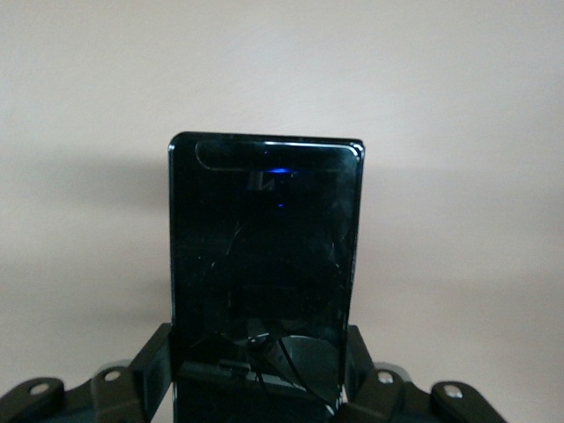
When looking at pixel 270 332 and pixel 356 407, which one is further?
pixel 270 332

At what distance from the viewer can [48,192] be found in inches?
8.64

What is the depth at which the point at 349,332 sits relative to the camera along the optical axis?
0.14 meters

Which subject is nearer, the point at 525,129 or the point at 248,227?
the point at 248,227

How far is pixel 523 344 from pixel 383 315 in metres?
0.11

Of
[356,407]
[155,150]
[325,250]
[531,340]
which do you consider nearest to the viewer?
[356,407]

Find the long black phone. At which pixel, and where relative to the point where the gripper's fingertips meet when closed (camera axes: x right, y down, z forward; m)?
(264, 265), offset (0.003, -0.038, -0.022)

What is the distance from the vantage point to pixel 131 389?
0.345ft

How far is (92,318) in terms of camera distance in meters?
0.23

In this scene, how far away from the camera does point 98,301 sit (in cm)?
23.2

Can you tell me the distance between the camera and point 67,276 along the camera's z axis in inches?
9.01

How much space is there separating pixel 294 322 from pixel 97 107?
0.18 metres

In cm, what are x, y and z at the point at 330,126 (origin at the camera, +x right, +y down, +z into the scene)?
(2.9, -5.5, 21.8)

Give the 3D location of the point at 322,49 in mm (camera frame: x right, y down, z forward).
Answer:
(24, -101, 210)

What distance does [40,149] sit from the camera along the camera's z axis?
0.21 metres

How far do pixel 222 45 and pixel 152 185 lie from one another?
0.10 metres

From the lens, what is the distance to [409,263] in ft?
0.78

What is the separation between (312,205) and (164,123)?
12.7cm
